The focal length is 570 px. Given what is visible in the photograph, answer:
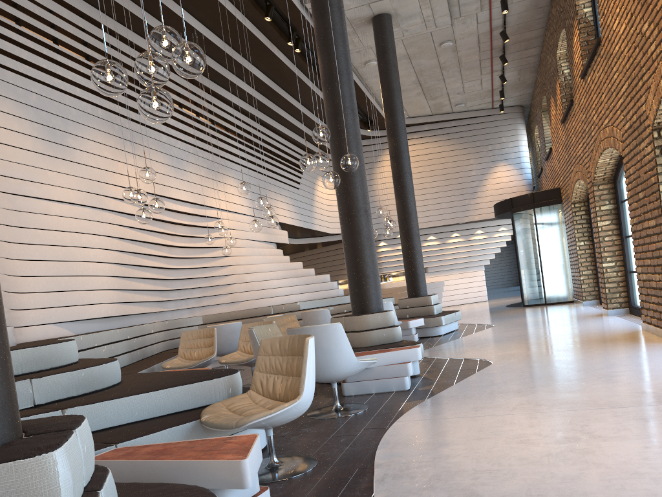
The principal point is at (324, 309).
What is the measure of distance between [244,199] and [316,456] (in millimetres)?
9201

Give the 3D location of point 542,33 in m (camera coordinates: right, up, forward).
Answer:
(4.90, 6.21, 12.80)

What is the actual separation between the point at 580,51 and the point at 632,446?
8.17m

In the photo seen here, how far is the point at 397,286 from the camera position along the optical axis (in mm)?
19635

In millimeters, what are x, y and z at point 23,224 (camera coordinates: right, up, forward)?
(-3304, 944, 6260)

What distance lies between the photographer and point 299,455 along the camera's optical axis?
360 centimetres

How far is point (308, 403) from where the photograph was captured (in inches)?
131

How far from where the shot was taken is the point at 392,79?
1059 cm

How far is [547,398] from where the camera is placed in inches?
166

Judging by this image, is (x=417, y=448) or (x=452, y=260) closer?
(x=417, y=448)

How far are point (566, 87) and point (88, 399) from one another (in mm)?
11642

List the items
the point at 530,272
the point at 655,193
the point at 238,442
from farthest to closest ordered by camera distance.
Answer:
the point at 530,272
the point at 655,193
the point at 238,442

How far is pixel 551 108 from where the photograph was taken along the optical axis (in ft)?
44.2

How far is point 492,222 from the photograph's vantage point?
19.2 m

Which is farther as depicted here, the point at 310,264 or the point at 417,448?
the point at 310,264

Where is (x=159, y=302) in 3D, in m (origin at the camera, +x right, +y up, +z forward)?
(-2.89, 0.13, 9.96)

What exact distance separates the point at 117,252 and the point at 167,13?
3.87 meters

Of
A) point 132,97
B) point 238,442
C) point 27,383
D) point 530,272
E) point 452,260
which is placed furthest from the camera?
point 452,260

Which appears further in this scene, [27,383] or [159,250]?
[159,250]

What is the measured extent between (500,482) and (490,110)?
1758 centimetres

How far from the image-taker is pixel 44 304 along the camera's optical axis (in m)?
6.41

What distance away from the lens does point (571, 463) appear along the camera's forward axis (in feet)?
9.20

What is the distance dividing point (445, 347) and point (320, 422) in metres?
4.09
